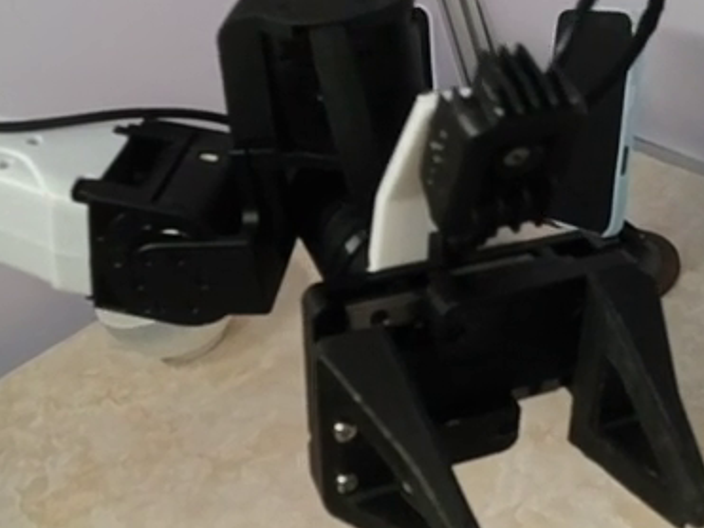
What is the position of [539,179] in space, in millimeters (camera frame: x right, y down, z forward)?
(51, -23, 259)

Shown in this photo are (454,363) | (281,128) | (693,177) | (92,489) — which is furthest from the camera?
(693,177)

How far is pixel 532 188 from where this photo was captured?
0.26m

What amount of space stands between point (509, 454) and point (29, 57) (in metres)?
0.54

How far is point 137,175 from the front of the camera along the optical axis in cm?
38.4

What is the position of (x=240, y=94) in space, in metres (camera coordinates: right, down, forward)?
(-0.041, -0.062, 0.350)

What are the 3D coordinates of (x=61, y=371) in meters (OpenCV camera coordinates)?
(-0.257, 0.096, 0.840)

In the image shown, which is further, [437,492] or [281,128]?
[281,128]

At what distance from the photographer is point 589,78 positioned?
0.62 meters

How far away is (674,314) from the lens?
2.102ft

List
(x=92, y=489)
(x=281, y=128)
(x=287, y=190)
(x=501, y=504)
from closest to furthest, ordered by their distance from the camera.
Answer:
(x=281, y=128) → (x=287, y=190) → (x=501, y=504) → (x=92, y=489)

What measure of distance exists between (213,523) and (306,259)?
11.56 inches

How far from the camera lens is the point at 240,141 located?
0.36 meters

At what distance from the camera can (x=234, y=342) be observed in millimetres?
790

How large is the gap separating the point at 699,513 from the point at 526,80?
0.419 ft

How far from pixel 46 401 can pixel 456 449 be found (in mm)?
578

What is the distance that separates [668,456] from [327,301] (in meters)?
0.11

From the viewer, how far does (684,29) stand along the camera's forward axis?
732 millimetres

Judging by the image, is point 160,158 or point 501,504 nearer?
point 160,158

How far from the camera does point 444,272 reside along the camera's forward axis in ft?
0.98

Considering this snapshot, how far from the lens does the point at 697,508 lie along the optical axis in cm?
25.6

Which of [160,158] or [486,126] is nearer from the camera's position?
[486,126]

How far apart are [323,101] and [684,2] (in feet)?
1.59
